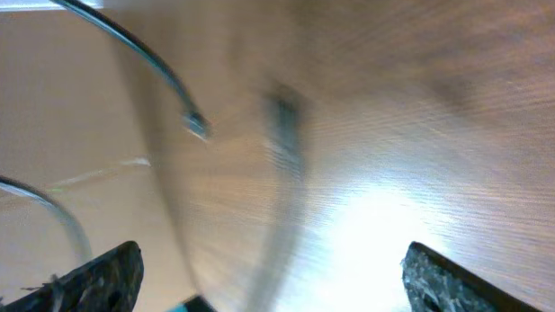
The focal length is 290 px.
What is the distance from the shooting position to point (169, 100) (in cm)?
48.6

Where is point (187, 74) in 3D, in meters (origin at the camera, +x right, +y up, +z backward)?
(-0.120, 0.109, -0.388)

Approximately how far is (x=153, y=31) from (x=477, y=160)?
0.466m

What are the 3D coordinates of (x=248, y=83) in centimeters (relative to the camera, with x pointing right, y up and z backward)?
(-2.7, 6.8, -27.3)

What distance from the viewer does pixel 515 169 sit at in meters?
0.125

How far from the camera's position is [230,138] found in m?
0.340

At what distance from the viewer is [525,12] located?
10.8 centimetres

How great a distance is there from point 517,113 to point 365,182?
9.2 centimetres

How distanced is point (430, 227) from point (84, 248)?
78.1 centimetres

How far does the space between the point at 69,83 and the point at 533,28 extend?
838 millimetres

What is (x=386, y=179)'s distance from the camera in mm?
180

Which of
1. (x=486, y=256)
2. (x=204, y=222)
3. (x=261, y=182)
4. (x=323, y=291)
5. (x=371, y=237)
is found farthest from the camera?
(x=204, y=222)

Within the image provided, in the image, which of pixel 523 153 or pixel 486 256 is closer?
pixel 523 153

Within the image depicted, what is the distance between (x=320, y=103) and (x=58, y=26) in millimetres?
777

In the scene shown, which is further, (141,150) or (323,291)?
(141,150)

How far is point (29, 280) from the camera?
2.073 feet

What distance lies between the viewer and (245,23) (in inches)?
9.86

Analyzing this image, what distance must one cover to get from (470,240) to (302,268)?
7.00 inches

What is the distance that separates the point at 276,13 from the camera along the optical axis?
21.5 centimetres

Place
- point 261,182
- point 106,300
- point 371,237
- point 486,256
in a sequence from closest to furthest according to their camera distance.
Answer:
point 106,300 < point 486,256 < point 371,237 < point 261,182

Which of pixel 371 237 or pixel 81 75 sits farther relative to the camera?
pixel 81 75

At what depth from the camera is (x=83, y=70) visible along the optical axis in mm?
704

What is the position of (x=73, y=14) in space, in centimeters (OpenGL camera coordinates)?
(-49.7, 34.4, -69.8)
